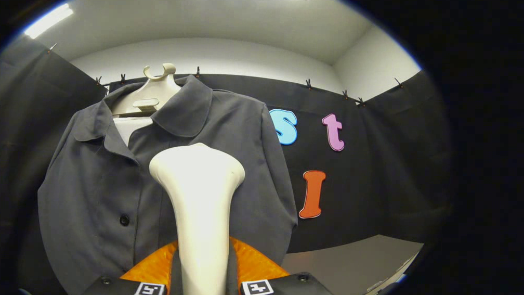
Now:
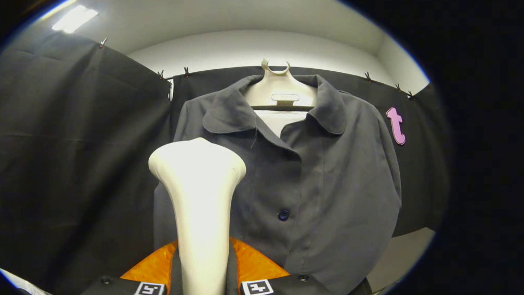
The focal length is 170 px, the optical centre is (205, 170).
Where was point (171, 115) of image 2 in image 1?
hidden
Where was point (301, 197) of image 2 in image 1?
[140, 204]
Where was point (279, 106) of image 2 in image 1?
[142, 112]
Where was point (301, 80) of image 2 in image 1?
[180, 84]
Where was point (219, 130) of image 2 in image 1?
[82, 138]
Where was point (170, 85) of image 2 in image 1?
[105, 91]
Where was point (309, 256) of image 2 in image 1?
hidden
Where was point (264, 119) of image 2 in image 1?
[119, 126]
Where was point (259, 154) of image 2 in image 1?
[108, 160]
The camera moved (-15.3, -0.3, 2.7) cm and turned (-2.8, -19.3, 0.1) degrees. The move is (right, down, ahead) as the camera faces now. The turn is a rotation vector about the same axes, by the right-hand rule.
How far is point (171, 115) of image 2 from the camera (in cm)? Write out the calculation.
Same point in image 1: hidden, so can't triangulate
Estimated depth ≈ 135.7 cm
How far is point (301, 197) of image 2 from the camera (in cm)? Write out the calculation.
Same point in image 1: (140, 204)
Lens distortion: too large to triangulate
Estimated depth ≈ 21.6 cm
